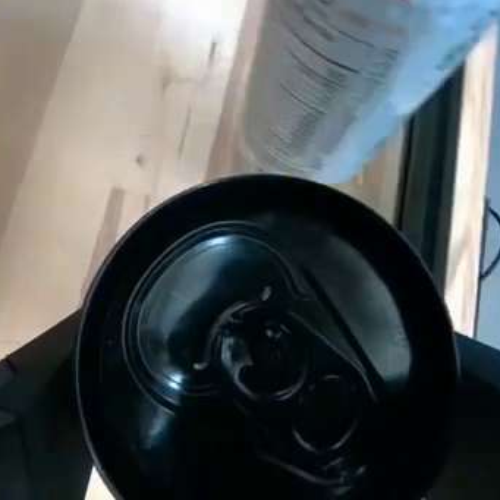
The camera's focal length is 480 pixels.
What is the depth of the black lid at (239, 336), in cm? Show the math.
Physical size ≈ 5.3 cm
Edges: (79, 336), (450, 336)
Size in pixels = 450 − 79 = 371 px
Distance from the camera = focal length × physical size ÷ size in pixels = 480 × 5.3 ÷ 371 = 6.9 cm
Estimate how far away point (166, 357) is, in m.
0.068
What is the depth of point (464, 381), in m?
0.072
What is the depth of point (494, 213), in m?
1.148
